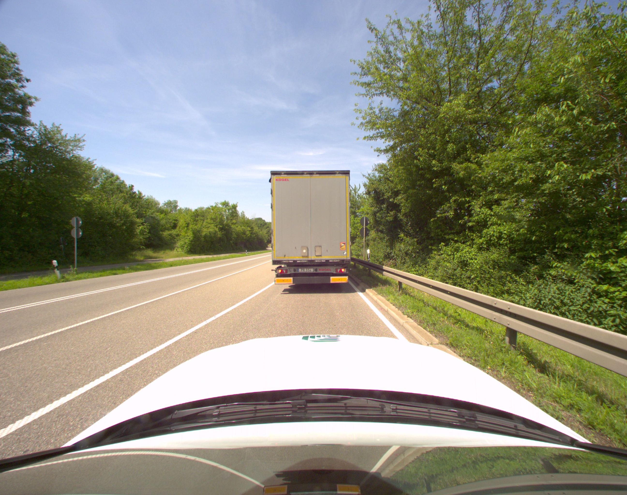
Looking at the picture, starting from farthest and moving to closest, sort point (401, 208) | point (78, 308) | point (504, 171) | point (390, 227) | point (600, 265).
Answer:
point (390, 227)
point (401, 208)
point (78, 308)
point (504, 171)
point (600, 265)

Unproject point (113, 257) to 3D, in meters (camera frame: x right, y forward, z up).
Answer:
(-21.32, 24.49, -1.12)

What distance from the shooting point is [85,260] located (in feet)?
68.7

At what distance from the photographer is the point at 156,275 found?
43.6 feet

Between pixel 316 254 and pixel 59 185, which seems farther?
pixel 59 185

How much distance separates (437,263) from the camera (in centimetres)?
921

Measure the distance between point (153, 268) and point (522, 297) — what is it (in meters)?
20.8

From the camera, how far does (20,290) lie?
895 cm

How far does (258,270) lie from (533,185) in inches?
542

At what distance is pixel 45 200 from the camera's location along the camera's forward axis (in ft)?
62.7

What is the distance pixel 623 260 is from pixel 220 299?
857 cm

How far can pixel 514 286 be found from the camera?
5.47m

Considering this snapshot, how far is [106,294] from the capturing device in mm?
8017

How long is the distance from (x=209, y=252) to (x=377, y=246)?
39429 mm

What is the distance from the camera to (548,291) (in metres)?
4.57

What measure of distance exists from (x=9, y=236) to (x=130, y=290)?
16.2m

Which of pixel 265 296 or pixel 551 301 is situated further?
pixel 265 296

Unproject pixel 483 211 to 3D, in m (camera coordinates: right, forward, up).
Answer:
(5.18, 7.32, 1.08)

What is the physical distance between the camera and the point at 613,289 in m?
4.03

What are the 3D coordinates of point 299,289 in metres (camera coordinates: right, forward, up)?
(-0.67, 8.33, -1.54)

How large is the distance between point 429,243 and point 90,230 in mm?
31378

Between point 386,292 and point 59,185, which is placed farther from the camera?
point 59,185

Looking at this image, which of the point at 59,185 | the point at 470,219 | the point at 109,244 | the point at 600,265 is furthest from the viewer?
the point at 109,244
